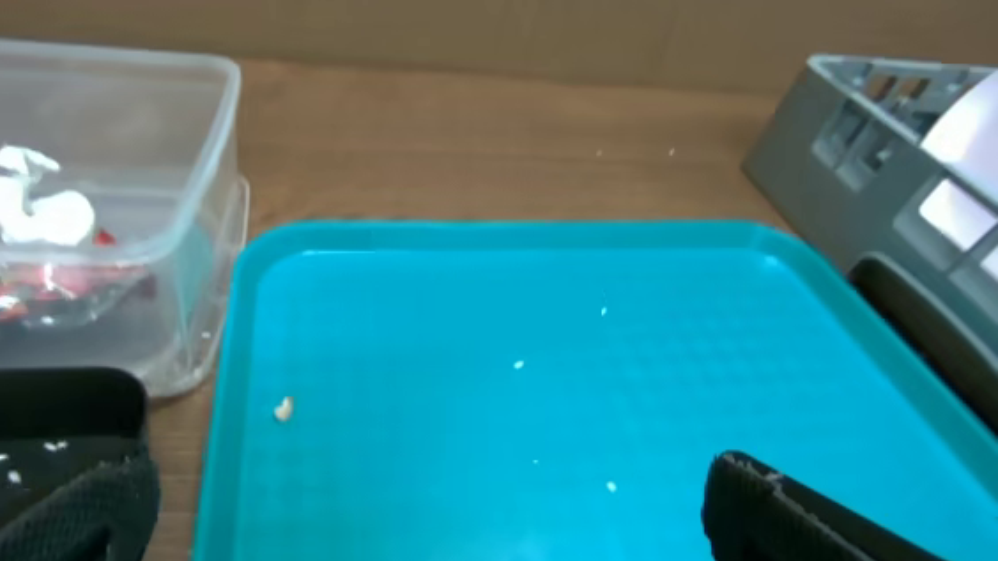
Which way should the end effector shift to line up with the teal tray seen at (x=538, y=358), left or right?
Answer:
right
